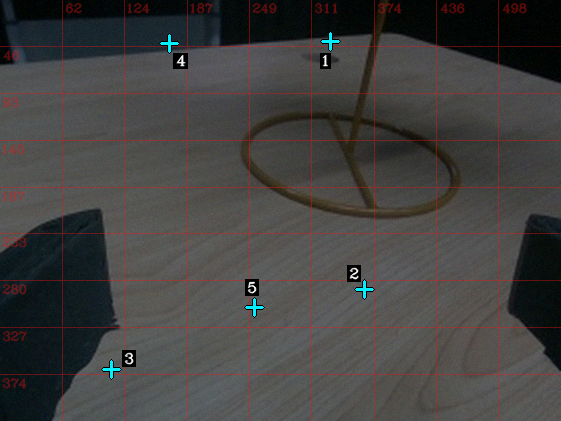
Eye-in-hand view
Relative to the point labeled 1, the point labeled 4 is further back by 112 centimeters.
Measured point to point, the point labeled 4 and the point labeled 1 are 131 centimeters apart.
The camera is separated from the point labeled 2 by 21 centimeters.
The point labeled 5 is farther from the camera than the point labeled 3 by 3 centimeters.
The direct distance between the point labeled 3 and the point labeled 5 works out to 6 centimeters.
